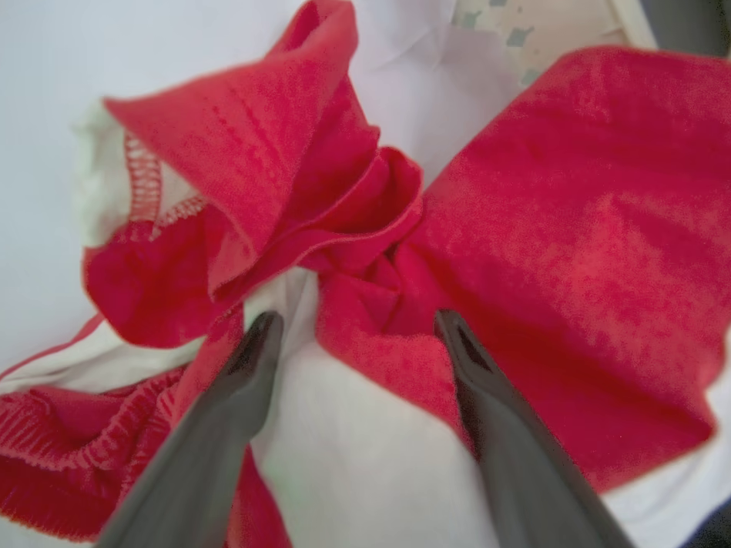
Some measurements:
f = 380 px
camera to the point at column 21, row 230 distance pls
Measure in inches.
5.3 in
Estimate the camera's range to the point at column 209, row 47. Measure in inches.
5.6 in
How far does the camera sit from the point at column 20, row 242? Measure in inches.
5.3 in
Distance from camera to the point at column 8, row 31: does it exceed 9 in? Write 1 for yes and 0 for no.
0
Depth to the point at column 71, row 52, please. Measure in inches.
5.2 in
Depth estimate for the point at column 16, row 344, please. Measure in inches.
5.4 in
Please report the distance between the lens and the point at column 41, row 271. Measure in inches.
5.4 in
